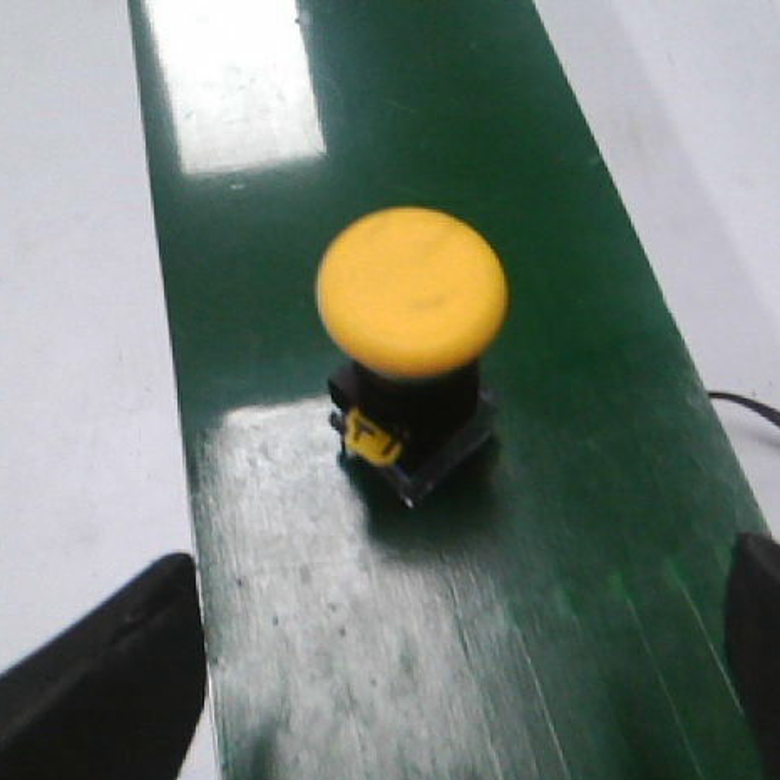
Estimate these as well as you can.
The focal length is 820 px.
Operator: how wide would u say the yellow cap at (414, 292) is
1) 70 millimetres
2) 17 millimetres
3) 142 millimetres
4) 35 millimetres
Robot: 4)
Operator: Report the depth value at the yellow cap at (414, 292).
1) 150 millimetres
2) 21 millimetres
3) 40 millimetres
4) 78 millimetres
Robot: 1)
